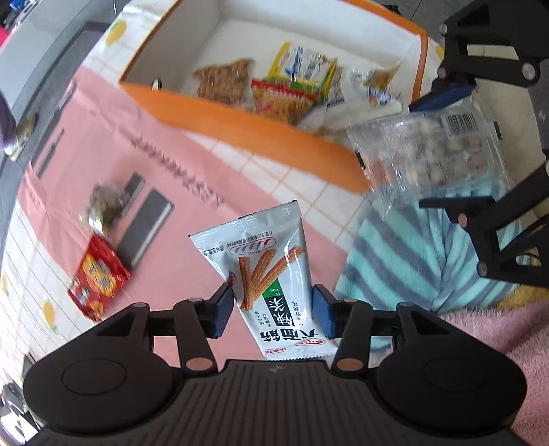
What is the distance between the camera and the spot at pixel (411,315) in cm? Roughly is fine.
8 centimetres
camera to the spot at pixel (279,37) distance pls
Give it in cm. Roughly is fine.
31 centimetres
Looking at this photo, what's the depth of the spot at pixel (210,281) in cm? Roughly is fine.
31 centimetres
Estimate the camera's range to the spot at pixel (345,251). Give it in cm. Roughly is fine.
31 centimetres
